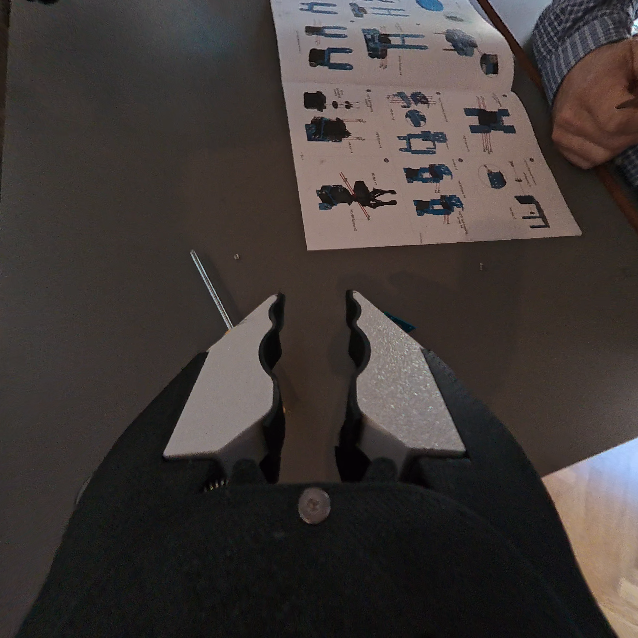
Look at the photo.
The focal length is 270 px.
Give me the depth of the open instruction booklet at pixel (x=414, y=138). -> 28.7 centimetres
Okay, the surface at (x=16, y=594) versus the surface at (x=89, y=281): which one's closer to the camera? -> The surface at (x=16, y=594)
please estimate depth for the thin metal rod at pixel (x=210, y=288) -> 20.5 centimetres
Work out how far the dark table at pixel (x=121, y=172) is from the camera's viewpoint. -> 23.1 centimetres
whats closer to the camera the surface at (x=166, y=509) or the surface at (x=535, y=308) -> The surface at (x=166, y=509)
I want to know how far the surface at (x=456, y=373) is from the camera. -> 21.4 centimetres
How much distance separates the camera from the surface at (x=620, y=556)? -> 99.7 centimetres
